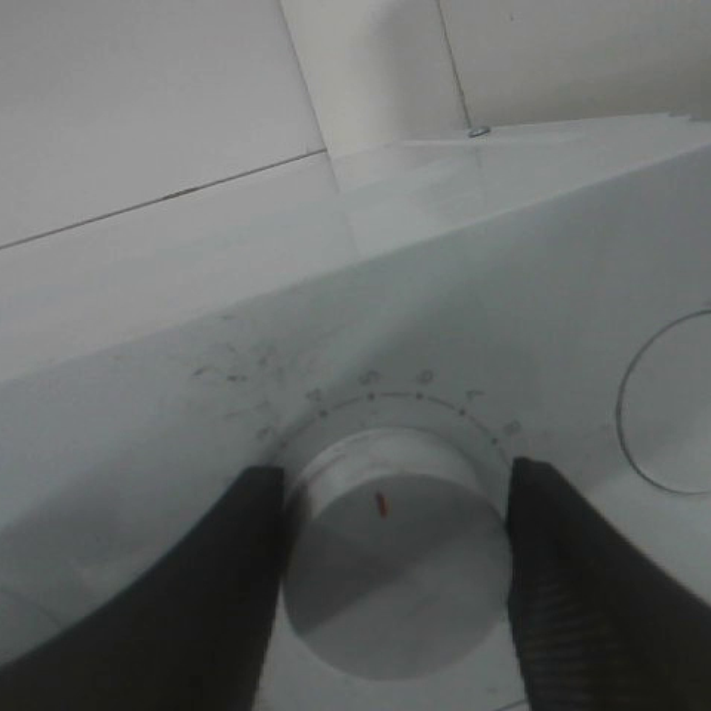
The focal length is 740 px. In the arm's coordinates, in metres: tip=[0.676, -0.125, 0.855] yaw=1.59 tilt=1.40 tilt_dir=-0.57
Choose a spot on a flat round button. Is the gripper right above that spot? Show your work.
Flat round button: at (702, 403)
Where the gripper would land: (393, 519)
Gap right in the picture ≈ -0.002 m
Gap up in the picture ≈ -0.009 m (as if seen from straight overhead; perspective puts the point's pixel above the landing spot)
Picture right, in the arm's axes = (cos(yaw), sin(yaw)) = (cos(1.59), sin(1.59)) = (-0.019, 1.000)
Picture up, in the arm's axes = (-sin(yaw), cos(yaw)) = (-1.000, -0.019)
Move = gap right · picture right + gap up · picture up = -0.002 · (-0.019, 1.000) + (-0.009) · (-1.000, -0.019) = (0.009, -0.002) m
New position = tip + move = (0.676, -0.125) + (0.009, -0.002) = (0.685, -0.127) m
Distance to move = √(0.009² + (-0.002)²) = 0.009 m
Lined up (within 0.02 m)? 0.009 < 0.02, so yes
